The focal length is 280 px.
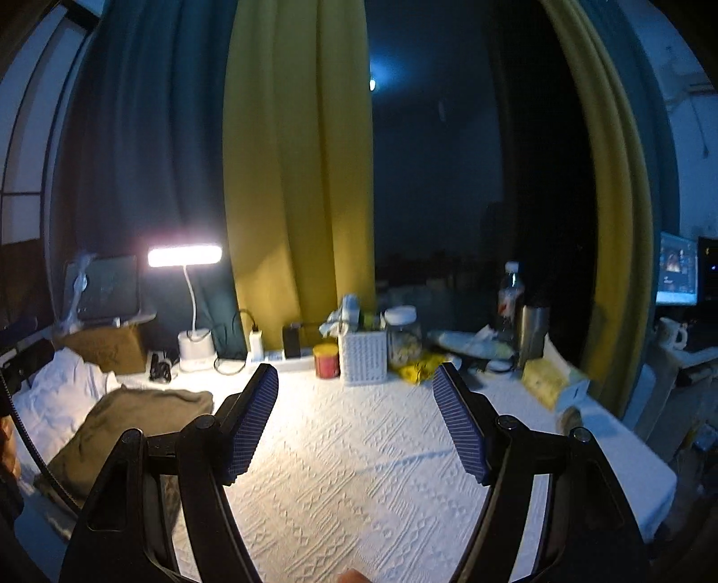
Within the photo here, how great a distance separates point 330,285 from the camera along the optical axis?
65.1 cm

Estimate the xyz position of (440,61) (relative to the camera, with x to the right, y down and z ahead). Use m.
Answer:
(0.298, -0.825, 0.694)

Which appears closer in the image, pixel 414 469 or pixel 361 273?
pixel 414 469

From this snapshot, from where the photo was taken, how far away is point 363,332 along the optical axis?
20.84 inches

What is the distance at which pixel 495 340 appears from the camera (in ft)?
1.75

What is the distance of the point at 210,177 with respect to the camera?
20.32 inches

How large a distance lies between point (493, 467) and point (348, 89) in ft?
1.96

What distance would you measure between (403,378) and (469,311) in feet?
1.30

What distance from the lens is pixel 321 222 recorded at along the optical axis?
1.951ft

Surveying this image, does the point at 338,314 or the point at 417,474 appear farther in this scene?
the point at 338,314

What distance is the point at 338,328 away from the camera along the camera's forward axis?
57.4cm

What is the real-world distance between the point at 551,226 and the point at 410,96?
658 mm

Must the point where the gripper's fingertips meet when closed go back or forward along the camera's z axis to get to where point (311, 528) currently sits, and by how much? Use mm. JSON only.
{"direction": "forward", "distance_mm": 95}

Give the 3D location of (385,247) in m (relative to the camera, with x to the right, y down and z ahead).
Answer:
(0.080, -0.128, 0.766)

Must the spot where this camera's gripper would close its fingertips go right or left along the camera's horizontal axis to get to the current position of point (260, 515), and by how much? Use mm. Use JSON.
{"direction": "left", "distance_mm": 116}

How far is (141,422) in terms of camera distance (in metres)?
0.33

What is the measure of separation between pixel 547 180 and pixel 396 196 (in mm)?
599

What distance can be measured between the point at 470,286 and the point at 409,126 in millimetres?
544

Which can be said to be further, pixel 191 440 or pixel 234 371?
pixel 234 371

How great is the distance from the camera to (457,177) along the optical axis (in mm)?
802

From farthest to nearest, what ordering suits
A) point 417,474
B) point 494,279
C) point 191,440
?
point 494,279, point 417,474, point 191,440

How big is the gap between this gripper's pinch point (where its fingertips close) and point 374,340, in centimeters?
40.9

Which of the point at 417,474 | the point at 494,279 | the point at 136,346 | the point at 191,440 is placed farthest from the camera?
the point at 494,279

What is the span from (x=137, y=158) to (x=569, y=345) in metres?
1.34

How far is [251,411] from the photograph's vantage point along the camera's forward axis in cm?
8.4

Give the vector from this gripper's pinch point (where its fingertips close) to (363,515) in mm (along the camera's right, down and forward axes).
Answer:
(6, 222, 116)

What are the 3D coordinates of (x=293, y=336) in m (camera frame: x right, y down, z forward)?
(-0.143, 0.097, 0.609)
